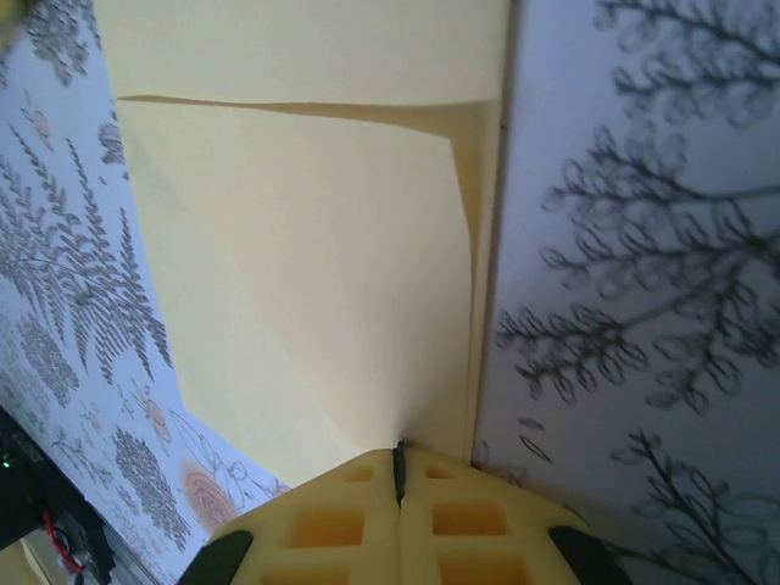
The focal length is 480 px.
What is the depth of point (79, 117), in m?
0.126
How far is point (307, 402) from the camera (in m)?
0.106
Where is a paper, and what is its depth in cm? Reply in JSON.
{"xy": [332, 218], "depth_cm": 8.2}
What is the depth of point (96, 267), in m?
0.156
